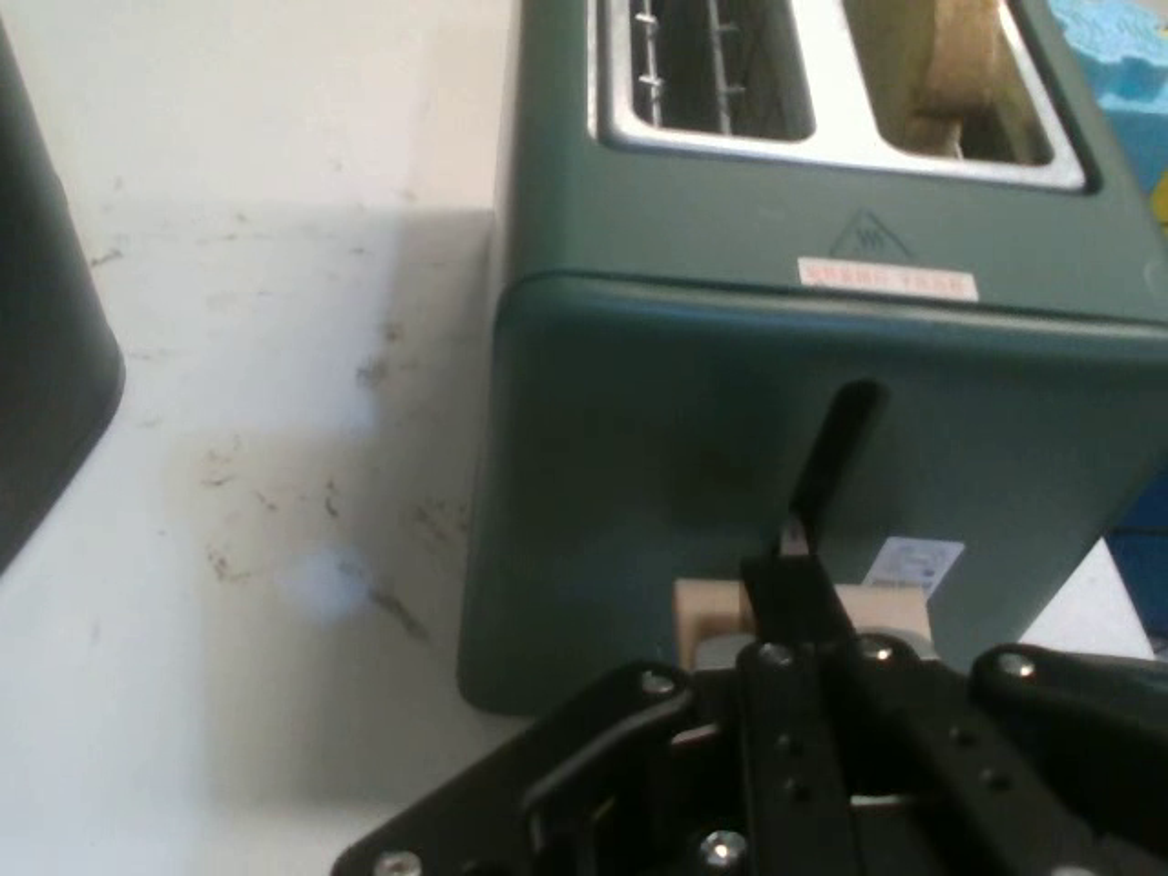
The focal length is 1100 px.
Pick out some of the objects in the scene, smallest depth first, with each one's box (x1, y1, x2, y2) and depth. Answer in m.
- green toaster: [460, 0, 1168, 714], 0.185 m
- black plastic object: [0, 27, 124, 571], 0.307 m

